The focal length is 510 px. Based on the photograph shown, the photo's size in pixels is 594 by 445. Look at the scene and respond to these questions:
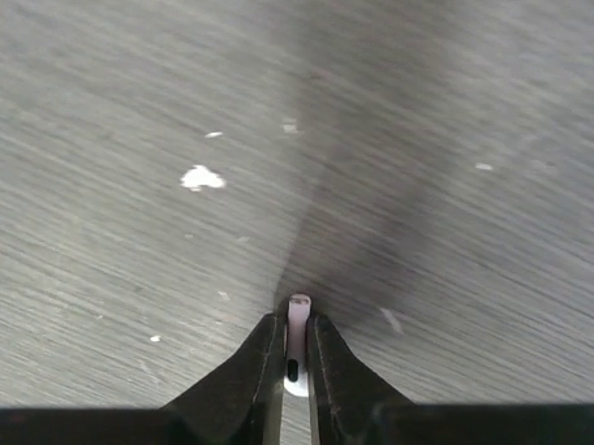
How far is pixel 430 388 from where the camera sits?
153mm

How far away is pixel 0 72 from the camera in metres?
0.125

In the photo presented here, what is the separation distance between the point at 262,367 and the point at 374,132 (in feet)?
0.187

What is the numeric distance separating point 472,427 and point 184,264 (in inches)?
4.80

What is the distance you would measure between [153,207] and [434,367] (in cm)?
9.3

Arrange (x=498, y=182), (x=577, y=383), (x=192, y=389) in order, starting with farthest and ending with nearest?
(x=577, y=383) > (x=498, y=182) > (x=192, y=389)

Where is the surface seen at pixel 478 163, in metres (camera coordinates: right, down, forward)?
(0.041, -0.013, 0.115)

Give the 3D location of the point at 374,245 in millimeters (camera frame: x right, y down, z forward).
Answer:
(20, 6, 131)

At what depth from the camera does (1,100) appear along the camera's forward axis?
12.9cm

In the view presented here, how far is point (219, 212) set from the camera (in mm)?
134

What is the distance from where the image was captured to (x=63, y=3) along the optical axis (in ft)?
0.375

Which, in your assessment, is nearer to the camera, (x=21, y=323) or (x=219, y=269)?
(x=219, y=269)

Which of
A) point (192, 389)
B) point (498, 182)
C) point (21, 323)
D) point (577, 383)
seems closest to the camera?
point (192, 389)

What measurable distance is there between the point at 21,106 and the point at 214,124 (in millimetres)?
50

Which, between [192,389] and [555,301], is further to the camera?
[555,301]

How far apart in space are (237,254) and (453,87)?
6.9 cm

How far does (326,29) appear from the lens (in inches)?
4.21

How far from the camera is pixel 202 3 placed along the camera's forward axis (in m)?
0.109

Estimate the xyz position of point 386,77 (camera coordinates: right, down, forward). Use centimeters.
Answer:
(1.9, -3.0, 11.0)

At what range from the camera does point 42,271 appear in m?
0.157

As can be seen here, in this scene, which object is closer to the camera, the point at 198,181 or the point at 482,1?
the point at 482,1

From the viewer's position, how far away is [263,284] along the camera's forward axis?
0.144 m

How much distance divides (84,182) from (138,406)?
0.300ft
